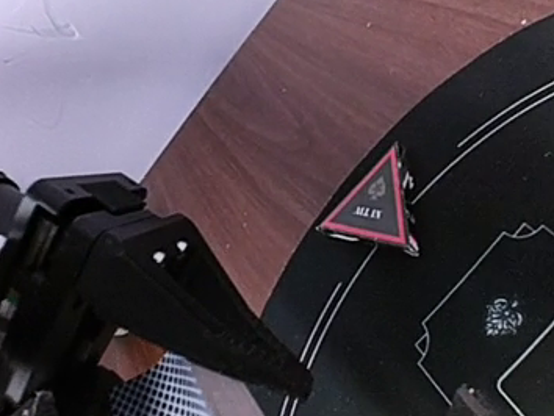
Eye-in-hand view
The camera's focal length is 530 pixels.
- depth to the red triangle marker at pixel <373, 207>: 11.3 in.
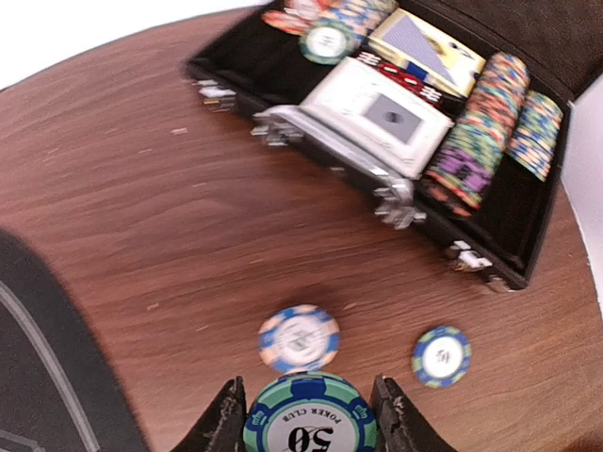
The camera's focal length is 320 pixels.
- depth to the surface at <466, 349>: 7.1 in.
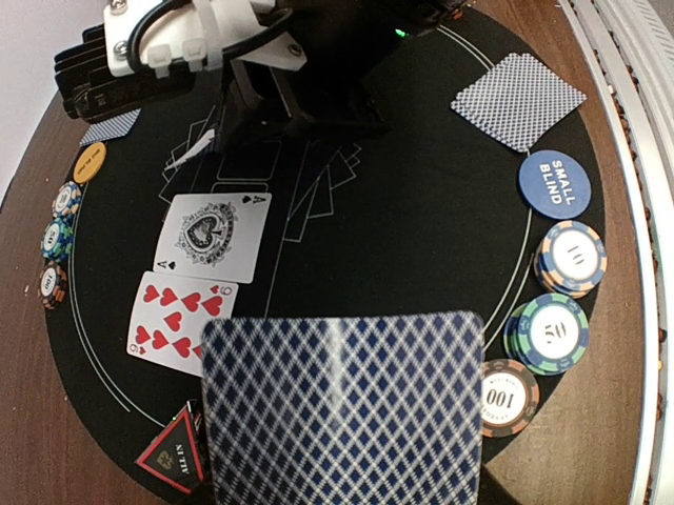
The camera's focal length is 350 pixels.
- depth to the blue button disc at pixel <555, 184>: 7.3 in.
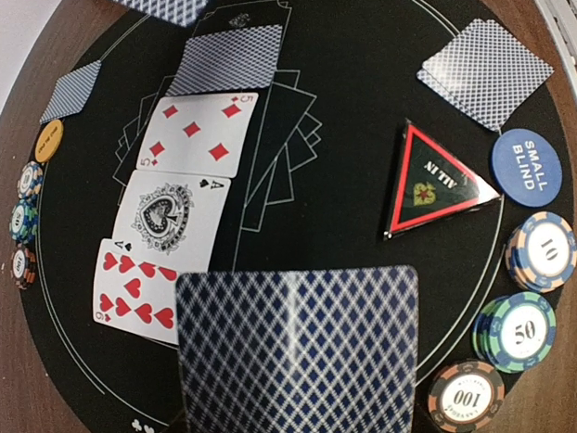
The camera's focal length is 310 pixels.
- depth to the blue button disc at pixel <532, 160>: 5.5 in.
